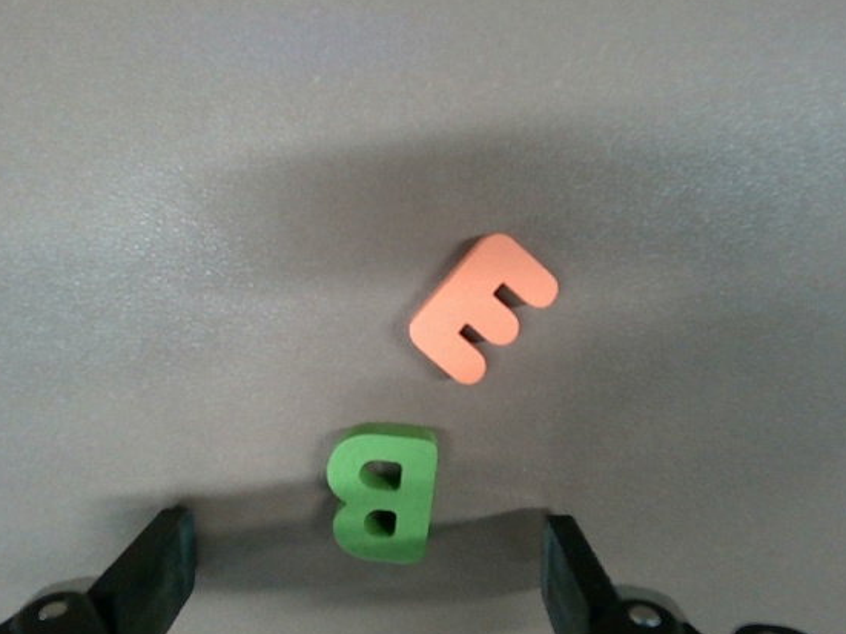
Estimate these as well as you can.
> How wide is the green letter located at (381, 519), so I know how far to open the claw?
2.5 cm
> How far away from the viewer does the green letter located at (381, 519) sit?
14.8 cm
